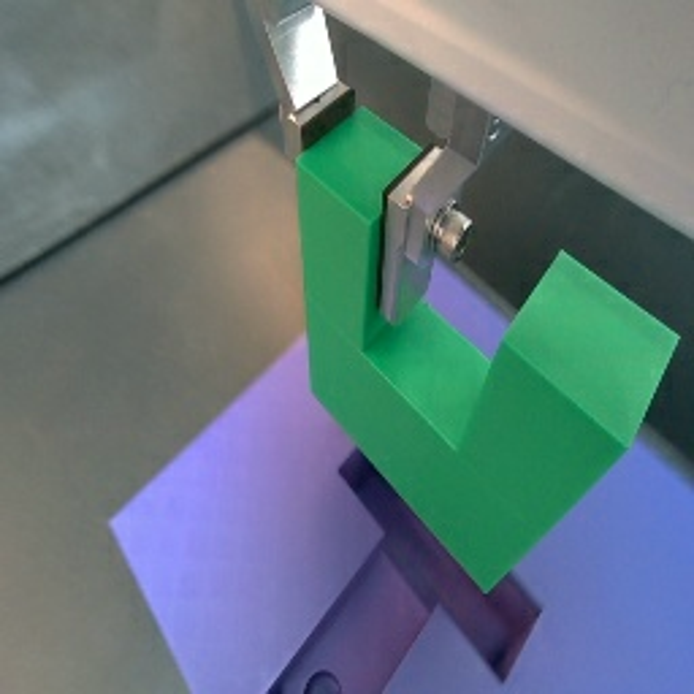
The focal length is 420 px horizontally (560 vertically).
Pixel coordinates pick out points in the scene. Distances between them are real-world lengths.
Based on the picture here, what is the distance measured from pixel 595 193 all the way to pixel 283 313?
0.23 metres

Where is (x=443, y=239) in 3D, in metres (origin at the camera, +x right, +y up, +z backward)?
(0.028, 0.022, -0.114)

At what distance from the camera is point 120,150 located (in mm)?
388

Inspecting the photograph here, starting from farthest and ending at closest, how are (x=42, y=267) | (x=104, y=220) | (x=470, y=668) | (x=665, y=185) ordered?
(x=104, y=220)
(x=42, y=267)
(x=470, y=668)
(x=665, y=185)

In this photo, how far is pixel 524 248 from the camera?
0.34 meters

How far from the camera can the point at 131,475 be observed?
0.904ft

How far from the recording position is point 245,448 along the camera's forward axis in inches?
8.96

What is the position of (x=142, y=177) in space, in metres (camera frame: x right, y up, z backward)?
(-0.186, 0.120, -0.397)

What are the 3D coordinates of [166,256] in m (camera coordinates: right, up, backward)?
(-0.149, 0.059, -0.365)

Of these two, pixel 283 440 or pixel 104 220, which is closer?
pixel 283 440

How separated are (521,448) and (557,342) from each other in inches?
0.96

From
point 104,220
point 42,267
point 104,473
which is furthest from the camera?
point 104,220

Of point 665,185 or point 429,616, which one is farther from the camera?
point 429,616

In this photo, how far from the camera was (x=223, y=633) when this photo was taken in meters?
0.19

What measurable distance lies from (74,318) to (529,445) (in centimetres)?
34.5

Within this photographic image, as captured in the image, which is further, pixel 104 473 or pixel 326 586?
pixel 104 473

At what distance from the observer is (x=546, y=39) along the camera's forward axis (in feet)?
0.21

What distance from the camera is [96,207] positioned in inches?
14.87

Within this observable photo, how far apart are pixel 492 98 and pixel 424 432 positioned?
3.64 inches

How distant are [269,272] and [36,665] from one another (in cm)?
24.3

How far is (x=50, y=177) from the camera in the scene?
0.36 m

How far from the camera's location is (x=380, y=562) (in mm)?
222

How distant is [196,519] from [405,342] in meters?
0.13
